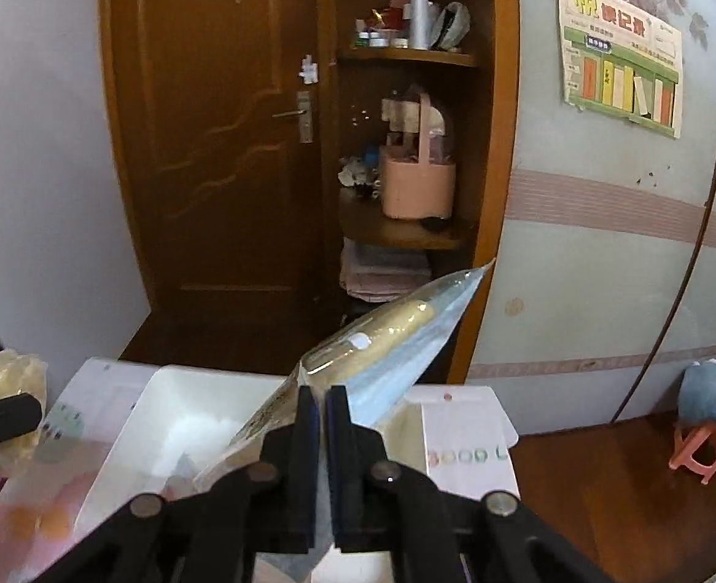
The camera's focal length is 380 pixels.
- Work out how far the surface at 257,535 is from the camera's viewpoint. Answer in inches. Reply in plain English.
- Along the camera's viewing axis, the surface at 257,535 is 2.5 in out.
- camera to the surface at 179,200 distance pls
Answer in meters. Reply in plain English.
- The surface at 179,200 is at a depth of 1.370 m.
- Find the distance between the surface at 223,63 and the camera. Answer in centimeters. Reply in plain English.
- The distance between the lens and the surface at 223,63 is 109.9 cm.
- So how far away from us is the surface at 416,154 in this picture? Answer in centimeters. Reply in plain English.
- From where the picture was taken, the surface at 416,154 is about 86.2 cm away.
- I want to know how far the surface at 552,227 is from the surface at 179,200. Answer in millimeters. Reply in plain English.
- Between the surface at 552,227 and the surface at 179,200, the distance is 1331 mm.
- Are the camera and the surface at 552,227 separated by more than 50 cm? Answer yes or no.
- yes
